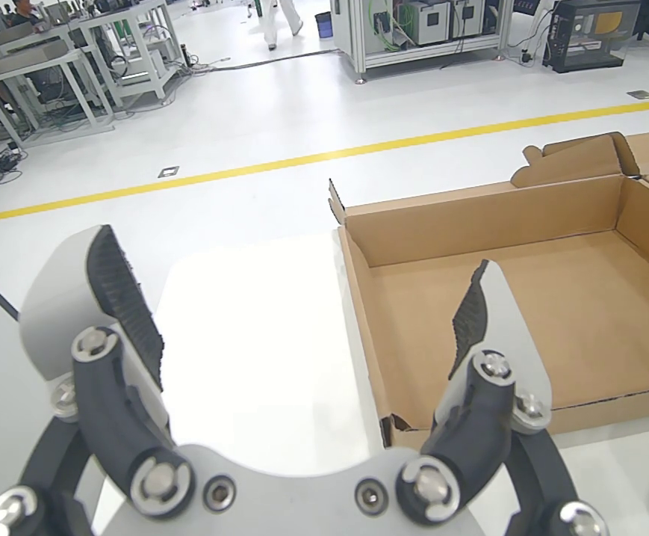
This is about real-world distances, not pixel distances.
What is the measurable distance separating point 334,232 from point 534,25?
314.8cm

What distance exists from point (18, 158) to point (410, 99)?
319.4 cm

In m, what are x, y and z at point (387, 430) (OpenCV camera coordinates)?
(0.040, 0.105, 0.241)

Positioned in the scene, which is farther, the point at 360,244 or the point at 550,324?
the point at 360,244

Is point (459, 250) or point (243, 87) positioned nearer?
point (459, 250)

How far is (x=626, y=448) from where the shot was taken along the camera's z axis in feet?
0.877

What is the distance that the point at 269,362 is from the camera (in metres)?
0.356

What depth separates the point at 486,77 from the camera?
8.471 feet

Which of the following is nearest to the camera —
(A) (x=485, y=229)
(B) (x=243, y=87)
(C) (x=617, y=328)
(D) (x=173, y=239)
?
(C) (x=617, y=328)

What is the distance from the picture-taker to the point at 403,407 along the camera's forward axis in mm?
264

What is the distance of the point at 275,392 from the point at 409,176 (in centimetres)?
165.2

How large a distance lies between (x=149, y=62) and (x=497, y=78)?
2.914m

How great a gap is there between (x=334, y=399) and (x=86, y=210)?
2.199 metres

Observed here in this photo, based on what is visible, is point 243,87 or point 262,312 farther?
point 243,87

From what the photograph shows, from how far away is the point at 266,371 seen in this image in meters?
0.350

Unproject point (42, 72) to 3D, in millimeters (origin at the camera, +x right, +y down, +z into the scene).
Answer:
(-2841, -1964, 3143)

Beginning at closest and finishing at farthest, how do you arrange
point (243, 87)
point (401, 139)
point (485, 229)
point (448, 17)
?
point (485, 229), point (401, 139), point (448, 17), point (243, 87)

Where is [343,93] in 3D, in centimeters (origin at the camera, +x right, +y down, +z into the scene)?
(15.5, -134.9, 270.1)

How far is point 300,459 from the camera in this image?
29.0 centimetres

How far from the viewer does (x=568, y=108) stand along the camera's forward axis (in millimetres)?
2114

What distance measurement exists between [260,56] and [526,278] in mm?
4356

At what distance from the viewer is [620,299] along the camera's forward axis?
0.352m

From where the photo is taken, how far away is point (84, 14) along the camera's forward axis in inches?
112.39
